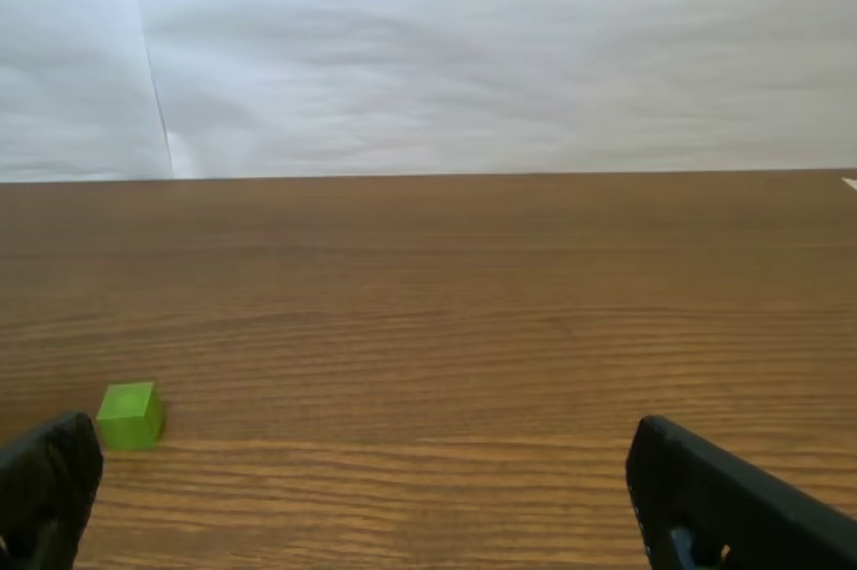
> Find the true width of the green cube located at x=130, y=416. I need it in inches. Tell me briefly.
The green cube located at x=130, y=416 measures 1.4 inches across.
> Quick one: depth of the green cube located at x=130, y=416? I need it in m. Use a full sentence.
Relative to the camera, the green cube located at x=130, y=416 sits at a depth of 0.294 meters.
